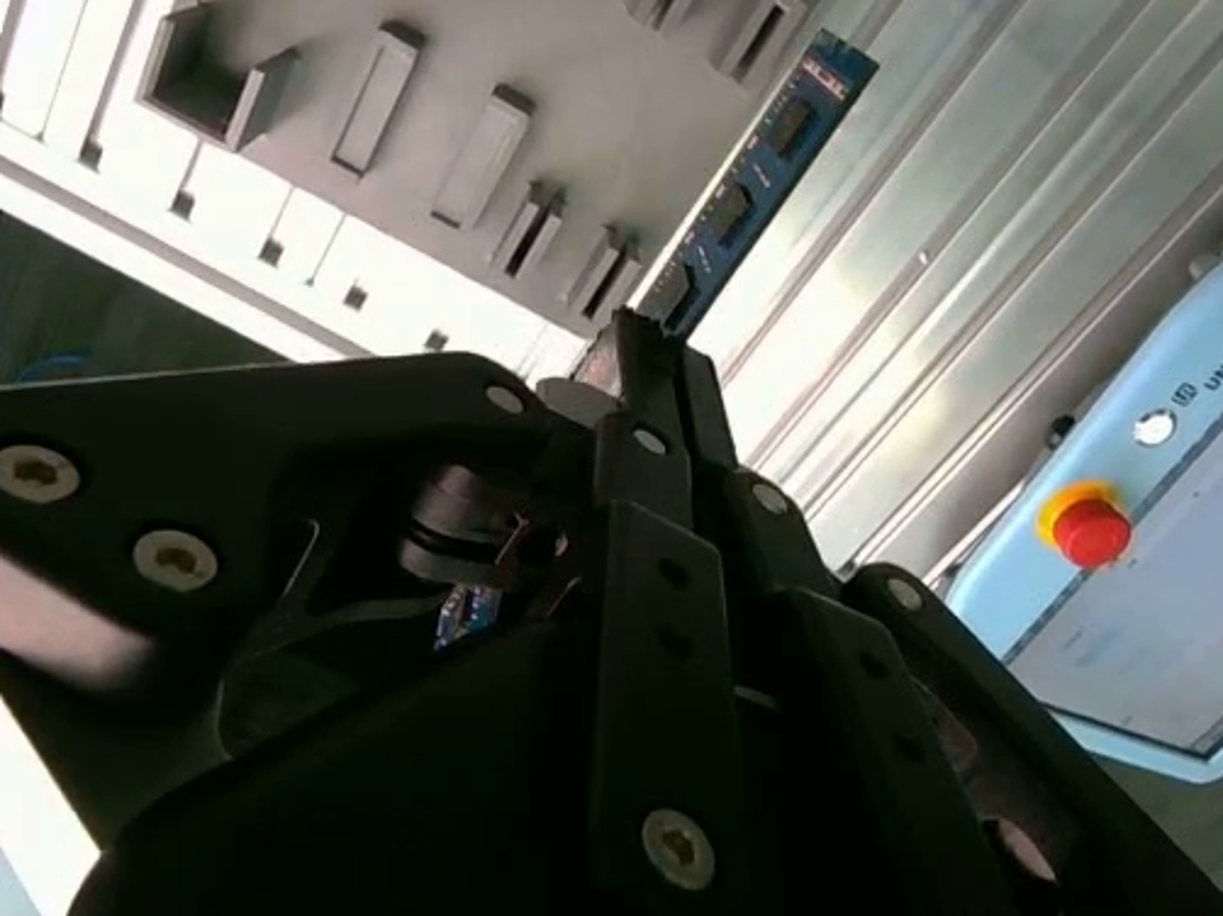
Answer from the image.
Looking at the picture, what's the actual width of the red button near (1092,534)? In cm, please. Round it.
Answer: To fit around the red button near (1092,534), the fingers should spread 3 cm.
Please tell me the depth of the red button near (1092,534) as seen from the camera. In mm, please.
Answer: The depth of the red button near (1092,534) is 405 mm.
